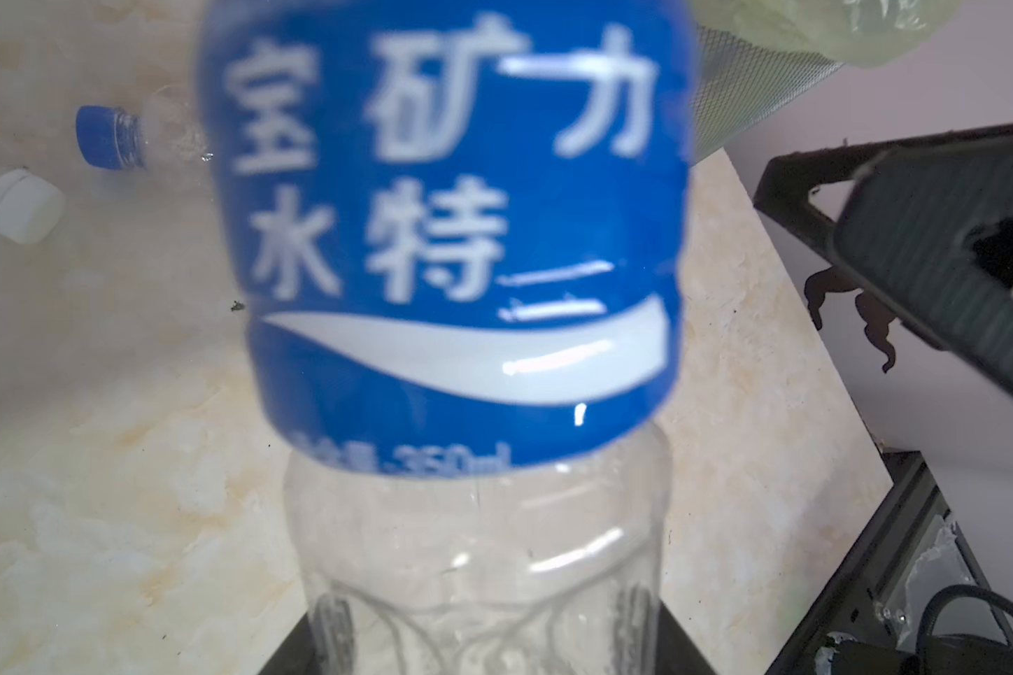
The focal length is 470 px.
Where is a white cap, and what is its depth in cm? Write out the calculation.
Pixel: (22, 202)
Edge pixels: (5, 235), (39, 177)
Apparent size = sqrt((39 - 5)^2 + (235 - 177)^2) = 67 px
Actual size ≈ 3.1 cm
Depth = focal length * actual size / apparent size = 470 * 3.1 / 67 = 21.7 cm
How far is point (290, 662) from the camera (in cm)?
7.1
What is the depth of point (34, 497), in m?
0.226
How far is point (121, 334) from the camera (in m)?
0.258
